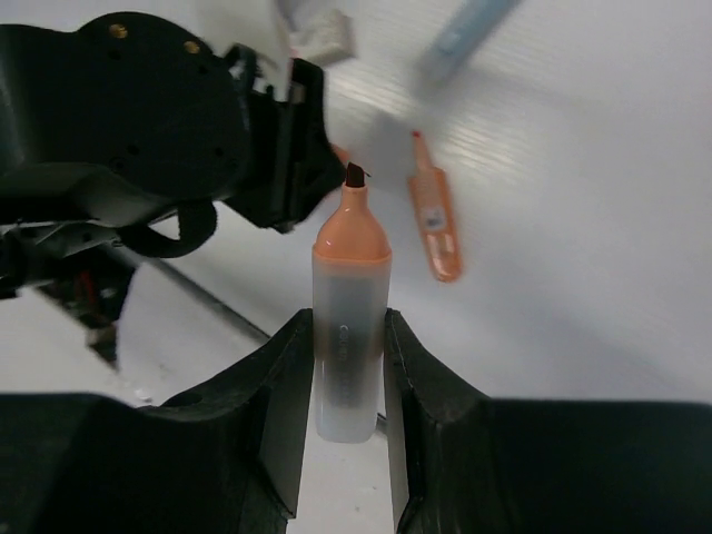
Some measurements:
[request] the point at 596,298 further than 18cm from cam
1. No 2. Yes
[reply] 2
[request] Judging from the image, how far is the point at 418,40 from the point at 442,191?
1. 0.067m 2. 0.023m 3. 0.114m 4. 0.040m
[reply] 3
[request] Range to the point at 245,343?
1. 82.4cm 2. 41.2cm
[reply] 2
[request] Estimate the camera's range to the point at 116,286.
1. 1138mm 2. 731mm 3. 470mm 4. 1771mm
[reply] 3
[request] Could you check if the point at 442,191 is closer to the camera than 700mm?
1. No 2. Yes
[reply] 2
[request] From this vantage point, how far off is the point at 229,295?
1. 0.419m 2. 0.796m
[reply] 1
